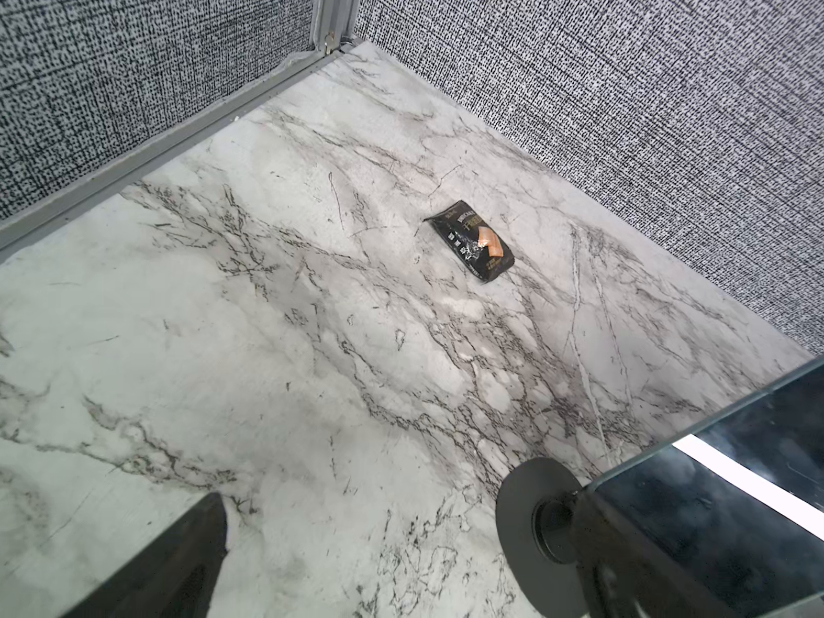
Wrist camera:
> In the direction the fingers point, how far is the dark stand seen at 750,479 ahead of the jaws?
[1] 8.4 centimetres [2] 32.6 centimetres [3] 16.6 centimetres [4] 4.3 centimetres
[4]
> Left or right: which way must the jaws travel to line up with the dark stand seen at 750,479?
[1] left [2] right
[2]
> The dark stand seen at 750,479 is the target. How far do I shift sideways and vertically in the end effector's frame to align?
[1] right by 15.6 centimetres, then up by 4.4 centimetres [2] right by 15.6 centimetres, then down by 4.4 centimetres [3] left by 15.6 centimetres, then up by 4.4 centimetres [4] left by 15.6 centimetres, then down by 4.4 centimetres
[2]
